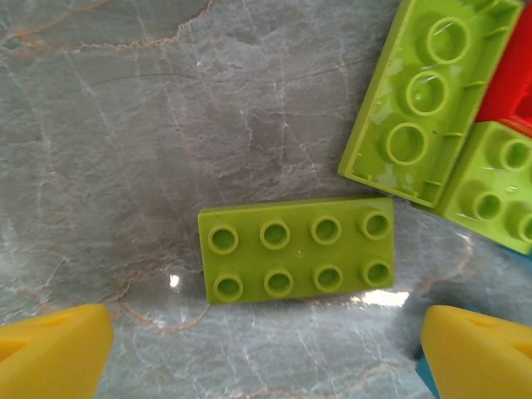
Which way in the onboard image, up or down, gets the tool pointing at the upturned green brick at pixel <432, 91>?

up

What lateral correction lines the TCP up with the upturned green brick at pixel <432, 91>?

right: 2.0 in

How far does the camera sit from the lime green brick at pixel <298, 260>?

4.1 in

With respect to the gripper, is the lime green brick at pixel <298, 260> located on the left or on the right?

right

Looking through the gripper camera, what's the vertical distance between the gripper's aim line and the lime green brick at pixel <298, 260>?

up: 0.3 in

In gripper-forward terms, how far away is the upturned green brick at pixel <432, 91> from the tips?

1.5 in

